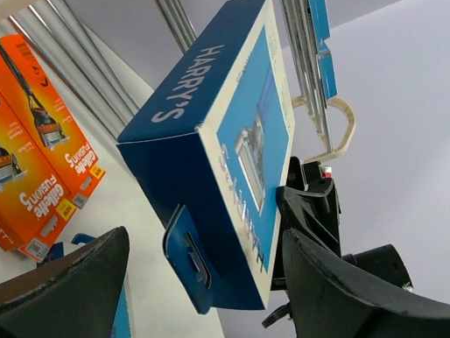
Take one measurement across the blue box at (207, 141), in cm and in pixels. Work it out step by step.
Physical size ≈ 13.9 cm
Endpoints: (190, 48), (239, 309)
Apparent size = √((239 - 190)² + (309 - 48)²) = 266 px
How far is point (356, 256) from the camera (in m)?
0.342
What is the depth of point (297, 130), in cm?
88.8
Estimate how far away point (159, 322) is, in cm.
54.7
